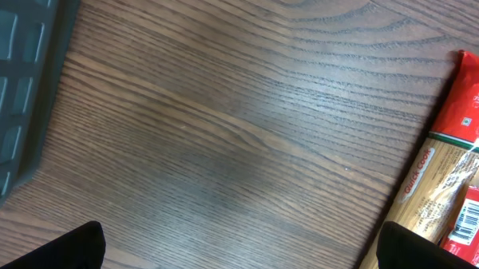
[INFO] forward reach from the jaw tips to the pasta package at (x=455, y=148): 4 inches
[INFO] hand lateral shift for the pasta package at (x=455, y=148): 6 inches right
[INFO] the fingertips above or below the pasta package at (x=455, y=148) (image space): below
